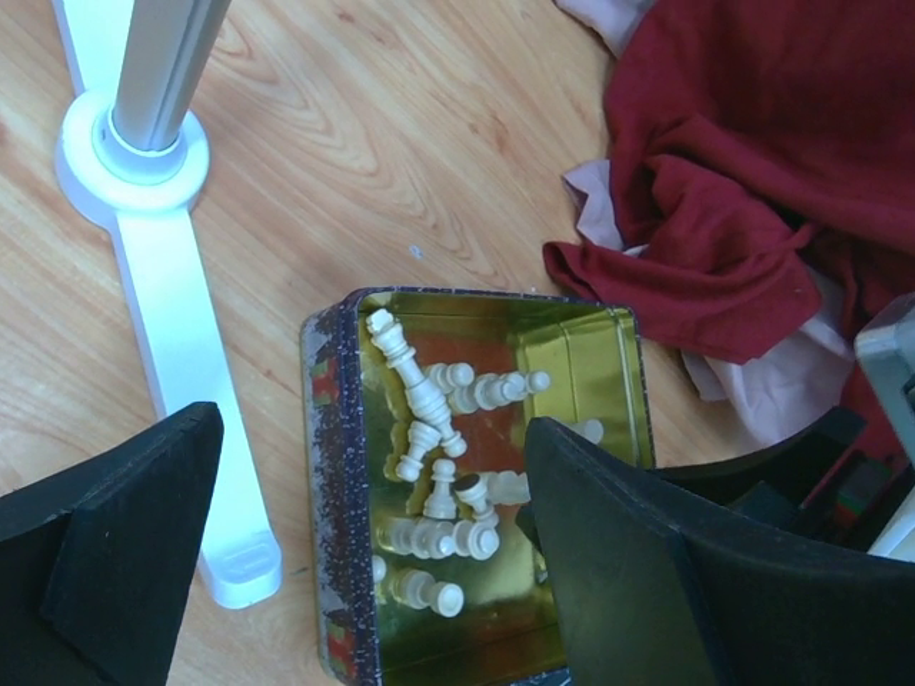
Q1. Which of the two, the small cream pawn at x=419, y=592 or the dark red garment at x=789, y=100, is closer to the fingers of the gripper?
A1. closer: the small cream pawn

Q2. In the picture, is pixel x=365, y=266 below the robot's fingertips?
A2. no

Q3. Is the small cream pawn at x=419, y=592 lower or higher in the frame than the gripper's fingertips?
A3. lower

